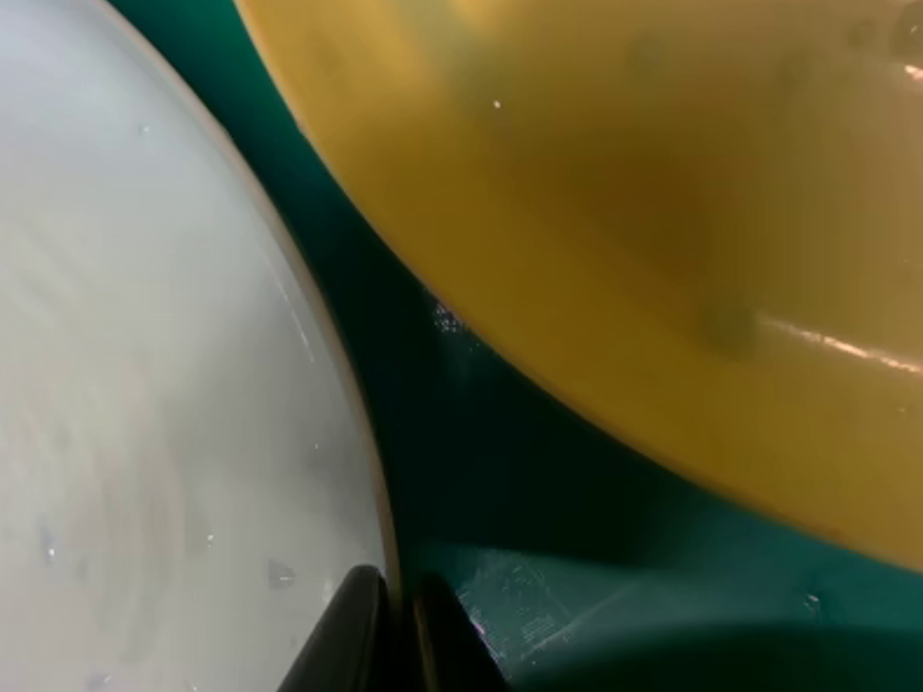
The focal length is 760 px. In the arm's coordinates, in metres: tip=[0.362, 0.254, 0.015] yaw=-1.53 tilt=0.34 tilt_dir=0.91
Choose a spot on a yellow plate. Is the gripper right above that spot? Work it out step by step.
Yellow plate: at (704, 195)
Going straight down, the gripper lands at: (418, 554)
Offset right in the picture ≈ 0.034 m
Offset up in the picture ≈ 0.052 m
Picture right, in the arm's axes = (cos(yaw), sin(yaw)) = (cos(-1.53), sin(-1.53)) = (0.041, -0.999)
Picture up, in the arm's axes = (-sin(yaw), cos(yaw)) = (0.999, 0.041)
Move = offset right × picture right + offset up × picture up = 0.034 × (0.041, -0.999) + 0.052 × (0.999, 0.041) = (0.053, -0.032) m
Target = tip + move = (0.362, 0.254) + (0.053, -0.032) = (0.415, 0.222) m
Distance to move = √(0.053² + (-0.032)²) = 0.062 m
Lined up (within 0.02 m)? 0.062 ≥ 0.02, so no
